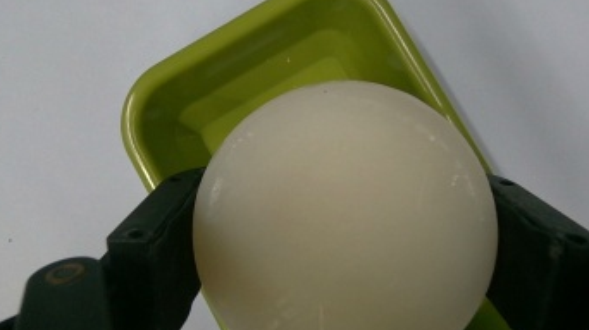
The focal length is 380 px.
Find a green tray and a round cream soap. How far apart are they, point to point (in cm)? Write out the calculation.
Green tray: at (321, 35), depth ≈ 12.9 cm
Round cream soap: at (345, 212), depth ≈ 7.0 cm
Difference in the image plane ≈ 5.3 cm
Depth difference = 12.9 - 7.0 = 5.9 cm
Total distance = √(difference in the image plane² + depth difference²) = √(5.3² + 5.9²) = 7.9 cm
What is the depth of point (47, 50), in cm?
15.5
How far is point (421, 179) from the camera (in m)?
0.070
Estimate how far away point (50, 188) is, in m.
0.151
